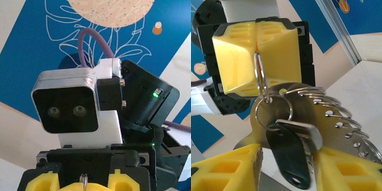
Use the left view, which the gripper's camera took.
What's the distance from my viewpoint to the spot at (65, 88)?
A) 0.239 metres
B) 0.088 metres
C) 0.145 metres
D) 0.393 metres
C
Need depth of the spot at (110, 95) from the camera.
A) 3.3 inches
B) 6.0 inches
B
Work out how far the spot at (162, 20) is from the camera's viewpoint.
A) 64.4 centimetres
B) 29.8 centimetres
A
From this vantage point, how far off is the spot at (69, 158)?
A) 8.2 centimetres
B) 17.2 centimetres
B
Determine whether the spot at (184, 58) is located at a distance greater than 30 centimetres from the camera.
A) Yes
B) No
A
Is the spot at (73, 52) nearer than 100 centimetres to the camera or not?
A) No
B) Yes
B
